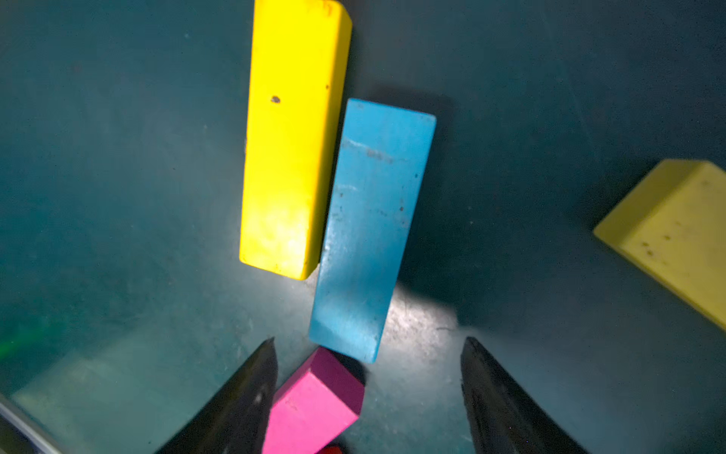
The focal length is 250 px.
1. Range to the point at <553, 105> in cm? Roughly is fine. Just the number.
8
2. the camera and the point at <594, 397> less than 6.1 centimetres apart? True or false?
false
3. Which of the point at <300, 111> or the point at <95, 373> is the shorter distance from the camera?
point at <300, 111>
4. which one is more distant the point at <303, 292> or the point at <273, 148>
point at <303, 292>
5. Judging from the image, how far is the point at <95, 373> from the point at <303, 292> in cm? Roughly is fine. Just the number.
16
